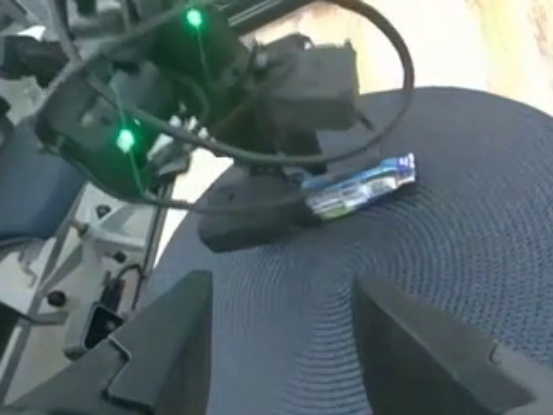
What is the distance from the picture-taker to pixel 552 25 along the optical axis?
1.507 feet

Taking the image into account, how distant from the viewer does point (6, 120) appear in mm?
1865

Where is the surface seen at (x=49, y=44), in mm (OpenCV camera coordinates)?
(-323, -232, 767)

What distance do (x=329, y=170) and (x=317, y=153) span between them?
0.051m

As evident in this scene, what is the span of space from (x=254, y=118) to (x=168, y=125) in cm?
7.2

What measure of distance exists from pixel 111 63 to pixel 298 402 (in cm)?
24.1

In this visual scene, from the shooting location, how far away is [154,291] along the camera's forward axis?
50.8 centimetres

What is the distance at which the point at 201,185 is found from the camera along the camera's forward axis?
1.879ft

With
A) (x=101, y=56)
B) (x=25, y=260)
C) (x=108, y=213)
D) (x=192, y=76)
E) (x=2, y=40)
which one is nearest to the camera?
(x=101, y=56)

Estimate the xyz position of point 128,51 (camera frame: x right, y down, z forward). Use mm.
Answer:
(-80, -84, 296)

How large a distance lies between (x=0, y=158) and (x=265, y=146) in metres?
1.648

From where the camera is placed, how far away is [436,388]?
0.074 m

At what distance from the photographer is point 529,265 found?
34.9 cm

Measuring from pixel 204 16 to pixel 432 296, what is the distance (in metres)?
0.223

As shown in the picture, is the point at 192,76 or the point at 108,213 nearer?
the point at 192,76

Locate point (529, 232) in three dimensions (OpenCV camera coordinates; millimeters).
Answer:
(155, 15, 361)

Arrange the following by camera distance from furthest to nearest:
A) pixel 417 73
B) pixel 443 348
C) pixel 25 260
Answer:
pixel 25 260 > pixel 417 73 > pixel 443 348

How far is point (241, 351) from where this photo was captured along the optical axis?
0.419 metres

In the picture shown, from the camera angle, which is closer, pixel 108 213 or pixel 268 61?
pixel 268 61

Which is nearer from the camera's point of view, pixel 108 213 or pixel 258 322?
pixel 258 322

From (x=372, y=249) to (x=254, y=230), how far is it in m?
0.098

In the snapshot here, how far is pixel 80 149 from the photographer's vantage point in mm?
295

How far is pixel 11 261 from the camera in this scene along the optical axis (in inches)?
64.53
